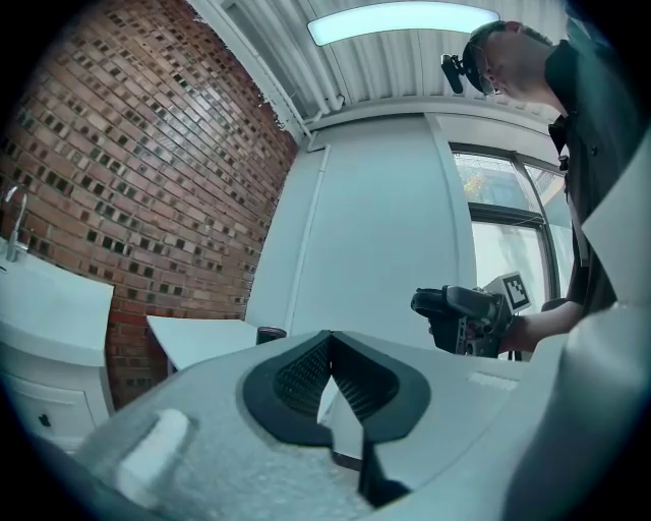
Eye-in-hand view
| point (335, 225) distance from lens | 98.2 cm |
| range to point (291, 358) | 6.9 cm |
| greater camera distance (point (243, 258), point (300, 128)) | Point (300, 128) |
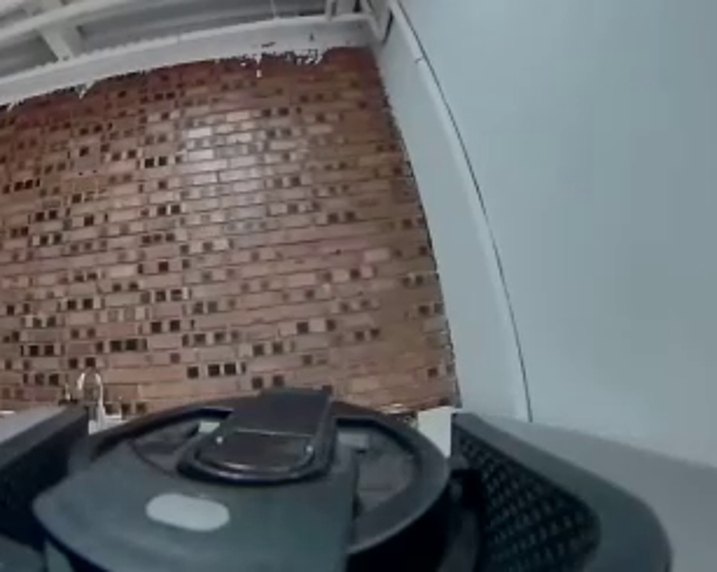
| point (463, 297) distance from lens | 130.4 cm |
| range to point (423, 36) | 116.4 cm |
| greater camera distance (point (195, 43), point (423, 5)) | Point (195, 43) |
